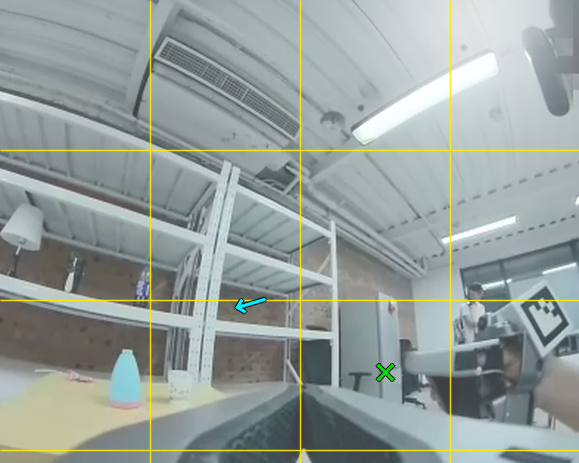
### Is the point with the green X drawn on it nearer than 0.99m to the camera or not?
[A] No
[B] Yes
A

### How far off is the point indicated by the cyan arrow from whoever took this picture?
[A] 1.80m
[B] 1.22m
A

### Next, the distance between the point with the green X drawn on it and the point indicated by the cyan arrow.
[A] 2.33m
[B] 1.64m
B

